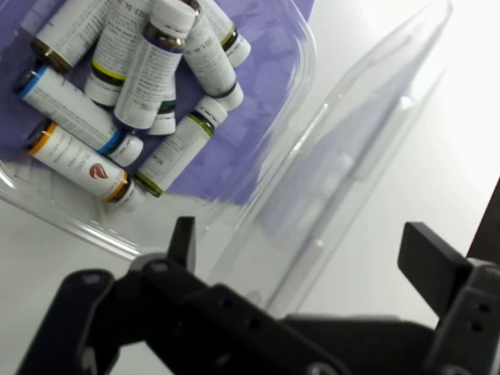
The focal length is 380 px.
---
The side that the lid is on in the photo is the left.
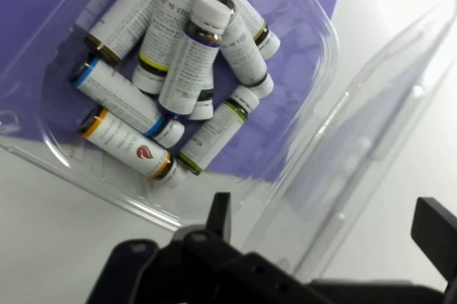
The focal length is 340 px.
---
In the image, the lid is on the left.
